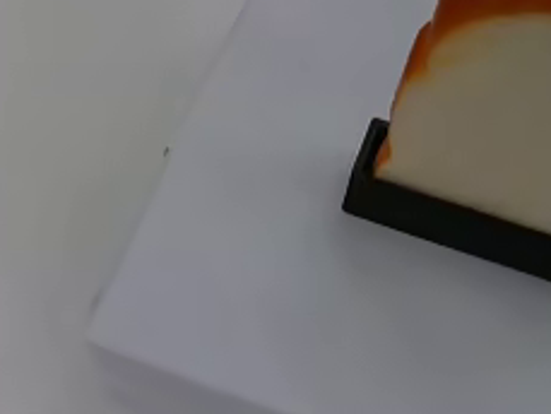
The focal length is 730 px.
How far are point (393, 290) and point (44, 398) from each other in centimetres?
19.8

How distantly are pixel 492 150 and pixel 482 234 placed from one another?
4.9 cm

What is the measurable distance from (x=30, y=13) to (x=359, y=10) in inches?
9.34

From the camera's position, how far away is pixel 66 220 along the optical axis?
16.77 inches

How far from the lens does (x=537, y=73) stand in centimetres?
23.2

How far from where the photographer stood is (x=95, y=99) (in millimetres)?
462

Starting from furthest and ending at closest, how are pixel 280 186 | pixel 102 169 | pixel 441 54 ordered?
1. pixel 102 169
2. pixel 280 186
3. pixel 441 54

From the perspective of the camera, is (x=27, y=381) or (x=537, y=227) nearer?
(x=537, y=227)

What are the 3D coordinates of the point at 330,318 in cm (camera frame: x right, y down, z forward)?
(2.3, 4.7, 30.3)

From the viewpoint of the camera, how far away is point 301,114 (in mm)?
346

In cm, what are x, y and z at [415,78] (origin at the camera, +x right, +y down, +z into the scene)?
(4.7, -4.3, 25.0)

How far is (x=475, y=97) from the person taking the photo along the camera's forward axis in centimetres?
24.8

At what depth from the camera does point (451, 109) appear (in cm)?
25.5

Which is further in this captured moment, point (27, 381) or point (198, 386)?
point (27, 381)

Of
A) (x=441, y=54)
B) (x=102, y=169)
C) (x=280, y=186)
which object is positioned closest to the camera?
(x=441, y=54)

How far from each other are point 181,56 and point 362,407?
10.87 inches

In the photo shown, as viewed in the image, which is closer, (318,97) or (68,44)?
(318,97)

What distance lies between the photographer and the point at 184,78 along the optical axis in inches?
18.52

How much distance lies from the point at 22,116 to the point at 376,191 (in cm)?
25.7

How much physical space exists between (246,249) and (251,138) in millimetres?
56

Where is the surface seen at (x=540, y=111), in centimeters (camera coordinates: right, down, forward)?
(8.6, -3.1, 24.5)

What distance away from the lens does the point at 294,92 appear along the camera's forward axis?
352mm

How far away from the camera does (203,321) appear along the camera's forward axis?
300 mm
